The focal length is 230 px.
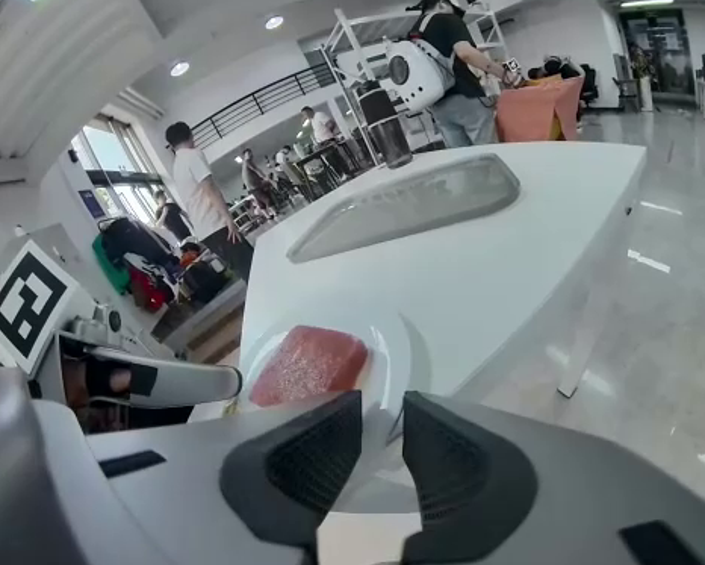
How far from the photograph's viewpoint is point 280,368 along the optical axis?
146mm

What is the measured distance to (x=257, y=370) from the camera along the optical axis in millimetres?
170

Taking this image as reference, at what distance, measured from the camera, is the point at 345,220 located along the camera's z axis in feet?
1.338

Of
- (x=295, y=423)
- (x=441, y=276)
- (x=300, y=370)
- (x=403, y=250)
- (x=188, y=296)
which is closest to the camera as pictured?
(x=295, y=423)

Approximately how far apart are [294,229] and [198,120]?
6.318 m

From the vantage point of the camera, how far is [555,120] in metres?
0.873

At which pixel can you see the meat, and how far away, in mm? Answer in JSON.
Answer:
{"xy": [306, 361], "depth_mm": 139}

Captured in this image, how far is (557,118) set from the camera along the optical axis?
0.862 m

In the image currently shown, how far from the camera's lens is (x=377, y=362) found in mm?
130

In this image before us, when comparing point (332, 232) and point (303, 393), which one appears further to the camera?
point (332, 232)

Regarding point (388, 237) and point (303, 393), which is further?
point (388, 237)

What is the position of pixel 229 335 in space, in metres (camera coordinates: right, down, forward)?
(-1.116, 0.472, 1.953)

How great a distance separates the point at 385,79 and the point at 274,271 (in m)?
2.610

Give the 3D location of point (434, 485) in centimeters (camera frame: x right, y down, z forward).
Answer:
(3.1, 8.3, 7.1)

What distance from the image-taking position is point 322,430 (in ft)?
0.251

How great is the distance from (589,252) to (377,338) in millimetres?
172

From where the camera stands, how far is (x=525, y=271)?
0.438 ft
